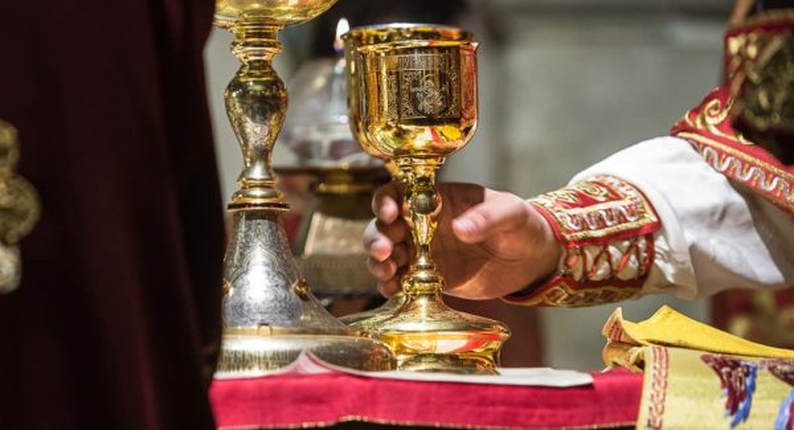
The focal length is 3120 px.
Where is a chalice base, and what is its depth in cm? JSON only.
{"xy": [290, 347], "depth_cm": 195.3}
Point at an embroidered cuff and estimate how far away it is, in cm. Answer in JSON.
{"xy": [596, 244], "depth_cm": 236.6}
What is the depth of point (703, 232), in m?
2.50
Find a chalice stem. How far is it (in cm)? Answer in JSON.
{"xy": [256, 110], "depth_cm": 203.5}
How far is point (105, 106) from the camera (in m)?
1.63
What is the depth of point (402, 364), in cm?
202.2
